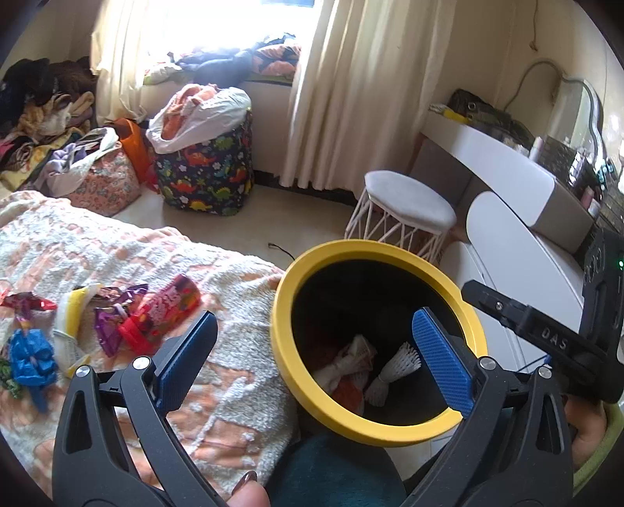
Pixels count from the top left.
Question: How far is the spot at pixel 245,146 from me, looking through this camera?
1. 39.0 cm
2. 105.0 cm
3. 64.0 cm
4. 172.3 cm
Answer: 2.

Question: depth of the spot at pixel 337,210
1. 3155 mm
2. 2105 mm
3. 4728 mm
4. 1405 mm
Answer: 4.

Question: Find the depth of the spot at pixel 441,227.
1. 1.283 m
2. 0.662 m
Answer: 2.

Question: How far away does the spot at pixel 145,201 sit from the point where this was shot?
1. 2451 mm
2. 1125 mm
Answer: 2.

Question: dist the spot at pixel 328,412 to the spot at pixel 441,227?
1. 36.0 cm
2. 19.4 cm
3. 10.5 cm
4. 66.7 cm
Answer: 4.

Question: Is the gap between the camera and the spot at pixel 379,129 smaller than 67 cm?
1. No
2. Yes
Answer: 1.

